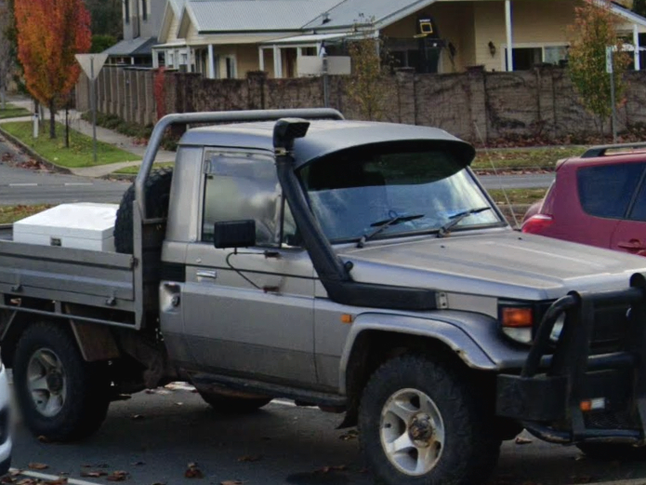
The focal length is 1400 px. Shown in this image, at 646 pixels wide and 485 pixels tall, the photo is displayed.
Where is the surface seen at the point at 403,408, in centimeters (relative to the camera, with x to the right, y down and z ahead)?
(42, 85, 718)

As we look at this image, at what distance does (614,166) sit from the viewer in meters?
10.3

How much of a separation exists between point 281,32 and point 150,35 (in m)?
27.7

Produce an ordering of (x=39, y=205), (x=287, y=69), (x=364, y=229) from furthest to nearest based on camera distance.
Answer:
1. (x=287, y=69)
2. (x=39, y=205)
3. (x=364, y=229)

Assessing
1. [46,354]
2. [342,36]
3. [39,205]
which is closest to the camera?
[46,354]

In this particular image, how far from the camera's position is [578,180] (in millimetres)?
10516

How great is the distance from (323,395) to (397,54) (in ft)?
130

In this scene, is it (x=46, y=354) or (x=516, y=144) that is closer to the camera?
(x=46, y=354)

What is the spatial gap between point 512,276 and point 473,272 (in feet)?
0.69

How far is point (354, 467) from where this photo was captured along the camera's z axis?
8.36 meters

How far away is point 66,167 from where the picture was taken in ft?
121

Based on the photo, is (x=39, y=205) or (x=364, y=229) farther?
(x=39, y=205)

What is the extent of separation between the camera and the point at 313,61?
28787 millimetres

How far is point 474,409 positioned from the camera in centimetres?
693

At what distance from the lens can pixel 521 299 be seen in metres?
6.79

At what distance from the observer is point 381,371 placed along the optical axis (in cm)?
725

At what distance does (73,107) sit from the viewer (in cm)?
7069

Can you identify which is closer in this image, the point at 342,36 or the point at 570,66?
the point at 570,66

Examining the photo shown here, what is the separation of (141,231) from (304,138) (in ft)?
4.04

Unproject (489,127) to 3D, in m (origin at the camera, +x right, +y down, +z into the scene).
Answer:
(4.78, -3.31, 39.98)

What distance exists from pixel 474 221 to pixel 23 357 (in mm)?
3268

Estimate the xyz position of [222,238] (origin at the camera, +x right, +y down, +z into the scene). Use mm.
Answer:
(-551, -21, 7673)

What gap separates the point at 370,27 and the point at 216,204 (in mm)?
33779
